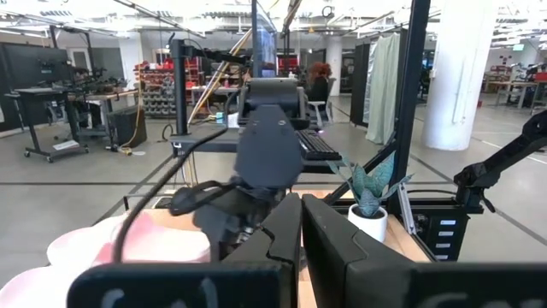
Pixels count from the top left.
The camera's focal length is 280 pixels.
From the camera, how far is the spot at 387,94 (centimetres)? Approx. 364 cm
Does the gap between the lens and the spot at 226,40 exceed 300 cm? Yes
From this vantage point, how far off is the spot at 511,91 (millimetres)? Approx. 4801 mm
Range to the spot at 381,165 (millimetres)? Approx. 783 mm
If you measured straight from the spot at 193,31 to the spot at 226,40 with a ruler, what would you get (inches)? Approx. 23 in
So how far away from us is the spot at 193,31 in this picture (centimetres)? Approx. 469 cm
